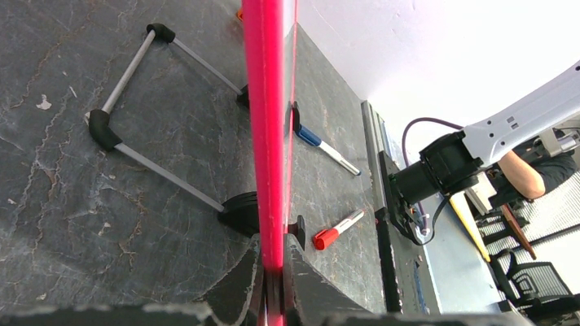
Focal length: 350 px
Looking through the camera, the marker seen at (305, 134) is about 0.431 m away.
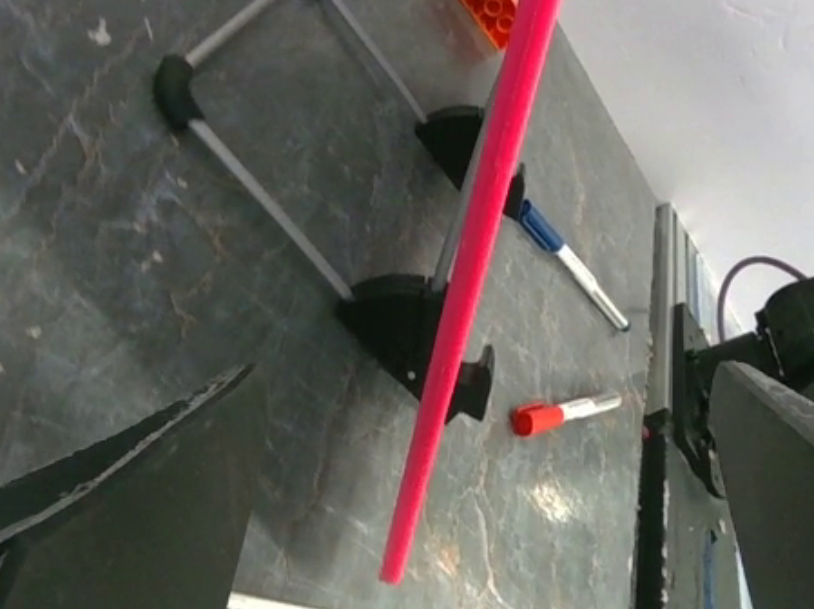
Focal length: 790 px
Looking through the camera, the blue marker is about 0.494 m away.
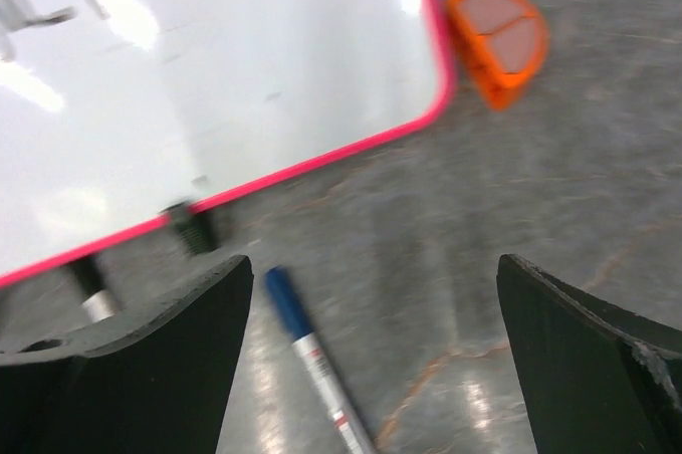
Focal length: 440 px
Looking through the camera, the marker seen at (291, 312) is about 0.237 m away.
